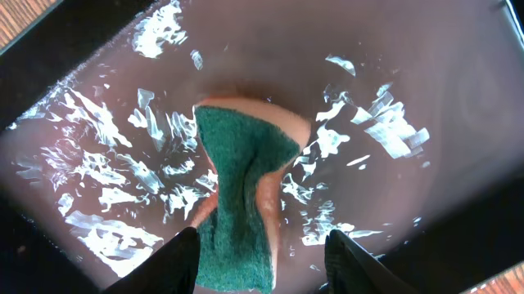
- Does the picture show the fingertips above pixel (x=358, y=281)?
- yes
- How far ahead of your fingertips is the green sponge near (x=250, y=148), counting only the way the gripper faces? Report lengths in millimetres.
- 30 mm
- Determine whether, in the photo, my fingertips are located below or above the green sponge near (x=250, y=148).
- below
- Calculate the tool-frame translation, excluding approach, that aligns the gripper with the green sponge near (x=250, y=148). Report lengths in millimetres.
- 4 mm left, then 23 mm up
